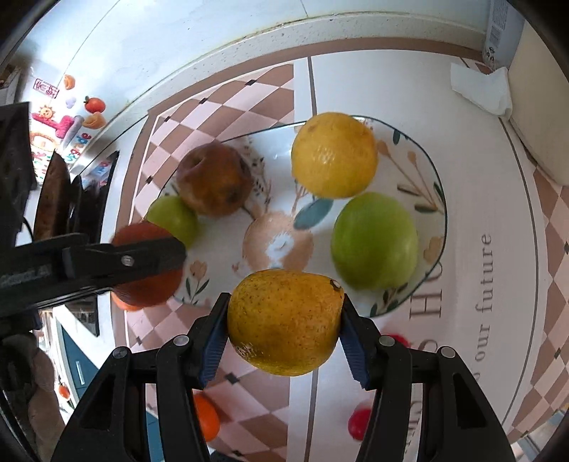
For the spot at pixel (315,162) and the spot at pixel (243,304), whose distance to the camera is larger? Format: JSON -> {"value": "spot at pixel (315,162)"}
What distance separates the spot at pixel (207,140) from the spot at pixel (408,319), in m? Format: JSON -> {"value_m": 0.291}
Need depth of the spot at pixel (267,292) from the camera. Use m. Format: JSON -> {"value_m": 0.089}
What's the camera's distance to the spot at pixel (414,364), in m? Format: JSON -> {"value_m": 0.061}
